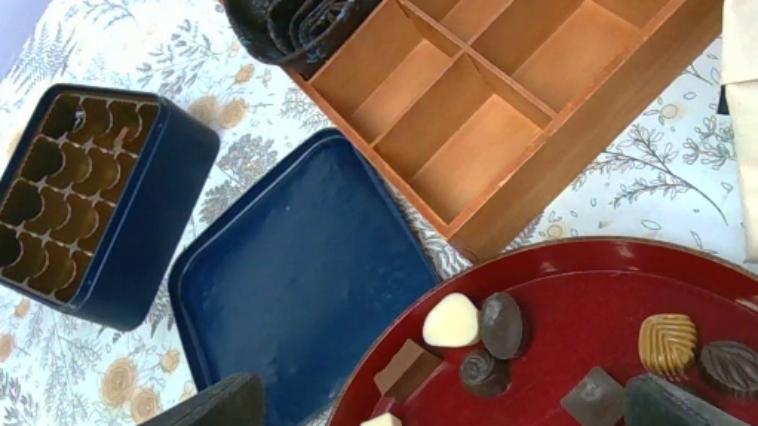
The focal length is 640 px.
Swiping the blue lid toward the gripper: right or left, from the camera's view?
Right

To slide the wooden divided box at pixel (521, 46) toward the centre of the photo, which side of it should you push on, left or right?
Right

